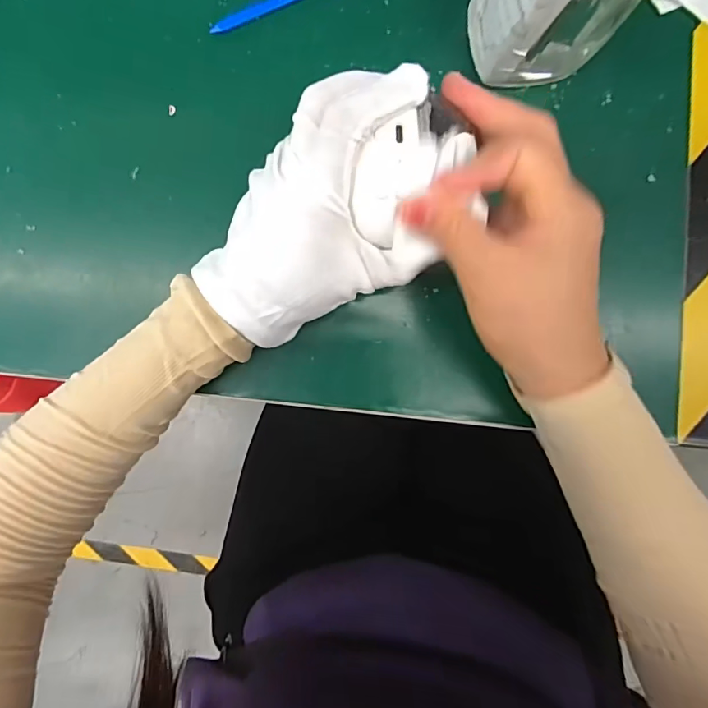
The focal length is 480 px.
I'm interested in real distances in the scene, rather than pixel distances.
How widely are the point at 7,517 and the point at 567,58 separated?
38.3 cm

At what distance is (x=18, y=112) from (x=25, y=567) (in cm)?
27.2

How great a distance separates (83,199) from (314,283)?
0.170 meters

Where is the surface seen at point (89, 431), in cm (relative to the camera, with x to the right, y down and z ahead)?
(-13.4, 3.9, 23.1)

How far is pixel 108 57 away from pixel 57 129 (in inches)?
2.25

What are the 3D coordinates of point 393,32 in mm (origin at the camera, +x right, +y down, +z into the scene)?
(23, -199, 286)

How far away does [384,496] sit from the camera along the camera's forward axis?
0.506 meters

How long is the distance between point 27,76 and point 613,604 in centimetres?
45.9

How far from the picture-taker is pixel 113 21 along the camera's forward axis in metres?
0.271

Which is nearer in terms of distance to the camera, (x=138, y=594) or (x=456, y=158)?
(x=456, y=158)

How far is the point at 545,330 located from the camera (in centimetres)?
21.1

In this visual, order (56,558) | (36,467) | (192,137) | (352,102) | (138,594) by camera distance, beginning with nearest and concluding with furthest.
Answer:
(352,102), (36,467), (56,558), (192,137), (138,594)

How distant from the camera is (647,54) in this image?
295mm

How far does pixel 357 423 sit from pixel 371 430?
1.6 centimetres

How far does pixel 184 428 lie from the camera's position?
97.8cm

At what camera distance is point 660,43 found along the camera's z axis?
29.7 centimetres

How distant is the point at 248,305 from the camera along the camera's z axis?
0.746 ft

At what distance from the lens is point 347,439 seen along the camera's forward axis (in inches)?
20.38

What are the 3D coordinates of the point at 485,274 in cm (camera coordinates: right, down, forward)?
(5.2, -3.4, 21.0)

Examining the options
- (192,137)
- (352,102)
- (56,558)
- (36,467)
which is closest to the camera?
(352,102)

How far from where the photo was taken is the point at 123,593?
3.438 feet

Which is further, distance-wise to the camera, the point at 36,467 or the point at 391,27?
the point at 391,27
